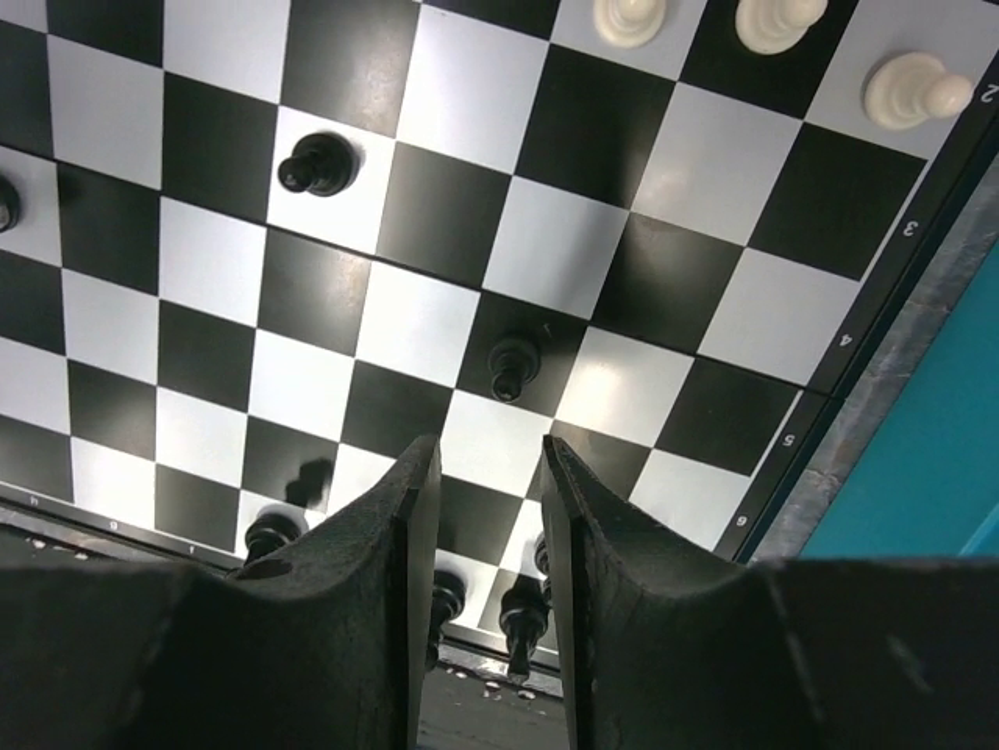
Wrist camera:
Pushing it away from the image centre, which direction does the black pawn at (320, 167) go: right or left? Answer: left
If an object sitting exactly at the photo's centre swapped places with the black pawn, which way would the black pawn move, left or right? Answer: right
